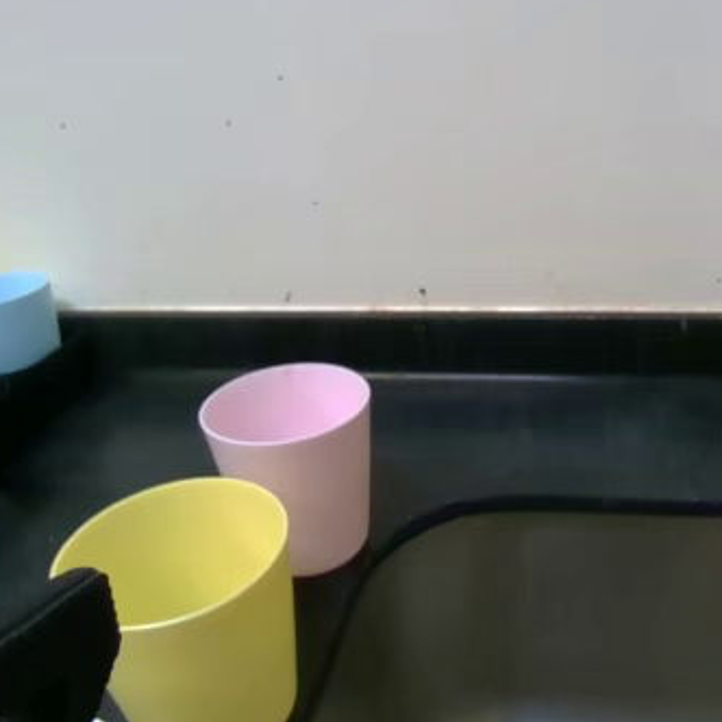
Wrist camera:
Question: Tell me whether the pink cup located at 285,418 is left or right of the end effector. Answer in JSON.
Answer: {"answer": "left"}

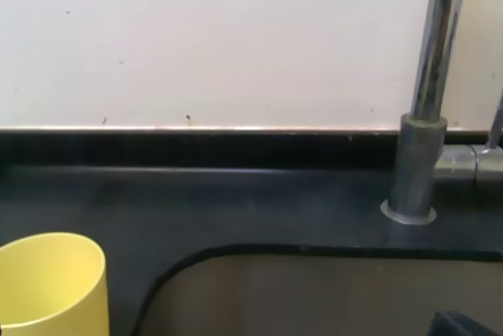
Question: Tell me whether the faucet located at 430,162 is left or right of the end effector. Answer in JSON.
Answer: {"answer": "right"}

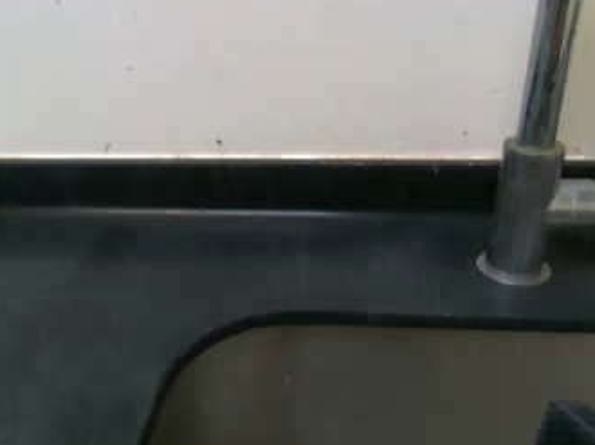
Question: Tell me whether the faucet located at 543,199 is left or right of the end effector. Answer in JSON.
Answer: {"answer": "right"}

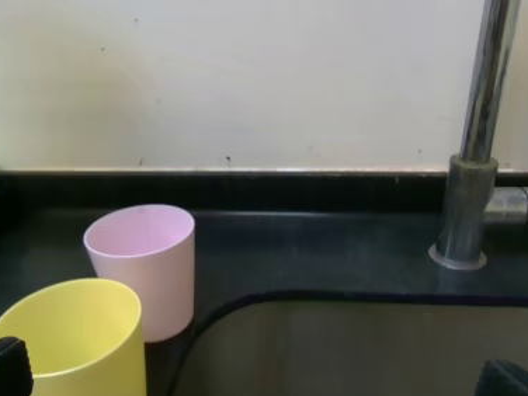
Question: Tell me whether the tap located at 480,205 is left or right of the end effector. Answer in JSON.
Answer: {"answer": "right"}

